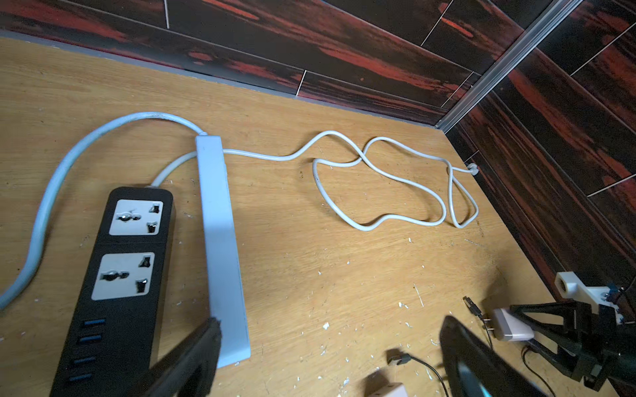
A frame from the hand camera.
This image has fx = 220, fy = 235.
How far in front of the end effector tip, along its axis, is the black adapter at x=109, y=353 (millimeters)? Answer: Still 31 mm.
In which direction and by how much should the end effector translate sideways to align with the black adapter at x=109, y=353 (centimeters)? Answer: Best guess: 15.1 cm to the left.
